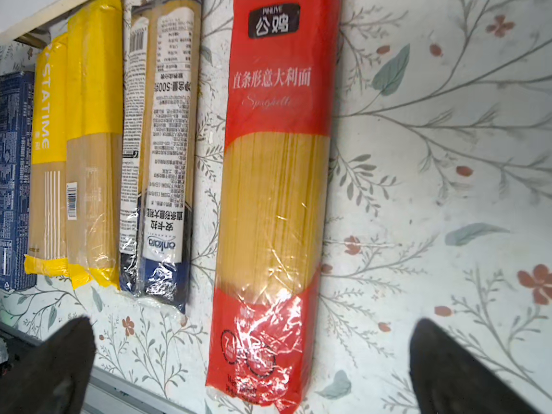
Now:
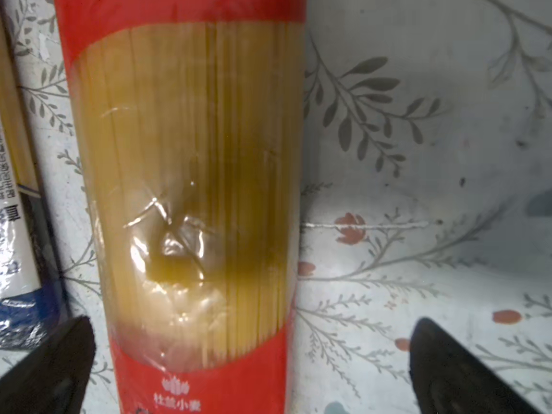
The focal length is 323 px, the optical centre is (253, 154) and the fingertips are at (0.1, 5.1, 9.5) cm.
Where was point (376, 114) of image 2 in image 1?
[365, 182]
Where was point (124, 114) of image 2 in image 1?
[246, 169]
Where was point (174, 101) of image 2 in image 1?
[268, 165]
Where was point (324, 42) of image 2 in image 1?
[341, 145]
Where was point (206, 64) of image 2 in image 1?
[283, 150]
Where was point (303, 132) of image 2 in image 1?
[328, 188]
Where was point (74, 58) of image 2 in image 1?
[228, 144]
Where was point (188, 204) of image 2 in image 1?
[267, 217]
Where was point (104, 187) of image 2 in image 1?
[229, 206]
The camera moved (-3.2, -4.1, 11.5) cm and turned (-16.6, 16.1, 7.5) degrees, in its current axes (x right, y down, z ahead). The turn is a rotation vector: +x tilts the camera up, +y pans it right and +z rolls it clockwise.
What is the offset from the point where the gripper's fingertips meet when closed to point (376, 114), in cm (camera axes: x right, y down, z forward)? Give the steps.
Same point in image 1: (365, 182)
Lens distortion: small
Corrected for the turn = (365, 182) rotated by (16.6, -16.1, -7.5) degrees = (268, 79)
Shift in x = 268 - 376 = -108 px
Pixels from centre = 268 - 253 = 15 px
Depth = (focal length * move right - pixels from centre * move ahead) / shift = (323 * (-3.2) - 15 * 11.5) / (-108) = (-1033.6 - 172.5) / (-108) = -1206.1 / (-108) = 11.2 cm
Right of the camera = (x - centre x) * depth / focal length = (376 - 253) * 11.2 / 323 = 4.3 cm
Down from the camera = (y - centre y) * depth / focal length = (114 - 154) * 11.2 / 323 = -1.4 cm
Offset = (right, down, depth) - fingertips = (4.3, -1.4, 11.2) - (0.1, 5.1, 9.5) = (4.2, -6.5, 1.7) cm
Between the fingers? no
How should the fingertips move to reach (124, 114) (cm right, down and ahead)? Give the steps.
Same point in image 1: (246, 169)
Lens distortion: small, but non-square pixels can throw off triangulation
Depth ≈ 10.2 cm
Right of the camera = (x - centre x) * depth / focal length = (124 - 253) * 10.2 / 323 = -4.1 cm
Down from the camera = (y - centre y) * depth / focal length = (114 - 154) * 10.2 / 323 = -1.3 cm
Offset = (right, down, depth) - fingertips = (-4.1, -1.3, 10.2) - (0.1, 5.1, 9.5) = (-4.2, -6.4, 0.7) cm
Between the fingers? no
